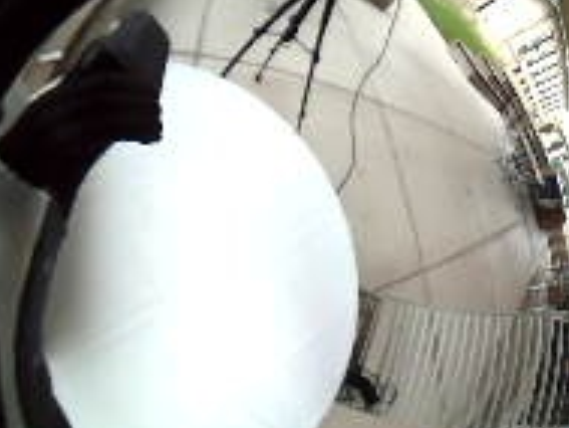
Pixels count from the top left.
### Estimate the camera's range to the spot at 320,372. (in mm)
327 millimetres.

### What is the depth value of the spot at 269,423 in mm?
277 millimetres.

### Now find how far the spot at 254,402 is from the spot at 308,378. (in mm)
98 millimetres.

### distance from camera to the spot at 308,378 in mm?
318 millimetres.

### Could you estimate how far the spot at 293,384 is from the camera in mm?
308 millimetres.

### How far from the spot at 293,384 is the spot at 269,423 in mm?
81 millimetres.

